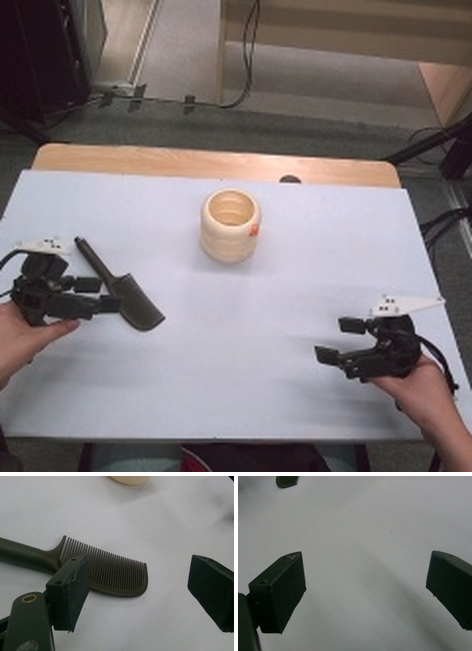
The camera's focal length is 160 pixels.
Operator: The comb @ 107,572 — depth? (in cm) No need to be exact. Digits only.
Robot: 18
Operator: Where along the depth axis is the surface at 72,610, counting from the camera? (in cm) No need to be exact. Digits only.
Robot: 8
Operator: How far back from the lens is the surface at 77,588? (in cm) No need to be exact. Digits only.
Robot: 8
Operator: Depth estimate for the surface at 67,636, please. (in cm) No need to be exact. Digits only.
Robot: 14
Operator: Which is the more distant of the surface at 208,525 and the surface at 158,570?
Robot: surface at 208,525
